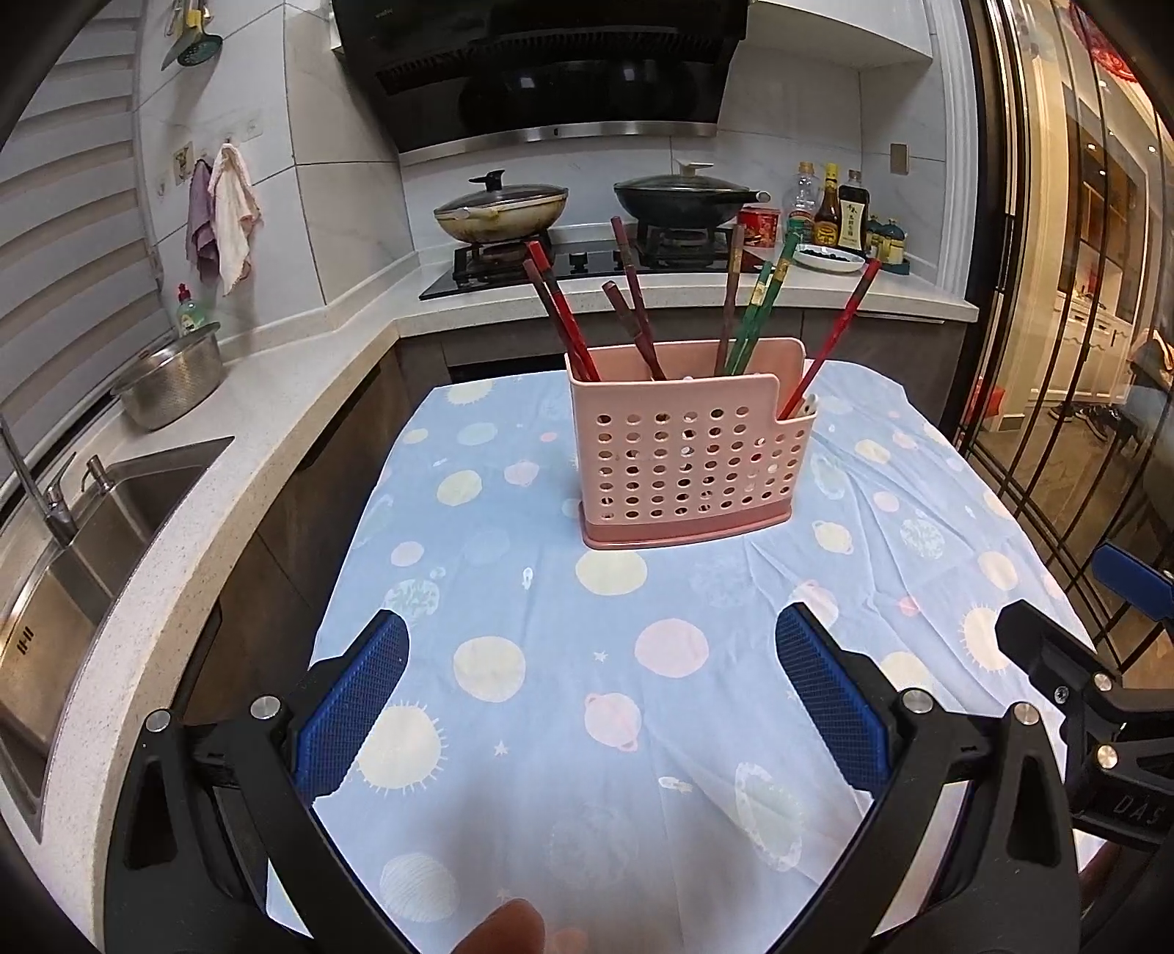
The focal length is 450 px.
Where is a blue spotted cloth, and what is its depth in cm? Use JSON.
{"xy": [593, 740], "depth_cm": 23.8}
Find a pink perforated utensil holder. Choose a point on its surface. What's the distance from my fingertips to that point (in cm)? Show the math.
Where the fingertips would meet: pixel (587, 594), depth ≈ 13.1 cm
Pink perforated utensil holder: pixel (698, 459), depth ≈ 31.2 cm
Ahead = object depth − fingertip depth = 31.2 − 13.1 = 18.1 cm
Right of the fingertips ≈ 7.8 cm
Down from the fingertips ≈ -4.7 cm
Distance = √(ahead² + right² + down²) = √(18.1² + 7.8² + (-4.7)²) = 20.3 cm
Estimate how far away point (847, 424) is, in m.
0.480
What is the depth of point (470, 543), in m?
0.373
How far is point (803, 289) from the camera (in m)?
0.748
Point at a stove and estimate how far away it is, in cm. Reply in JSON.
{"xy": [662, 249], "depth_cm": 95.1}
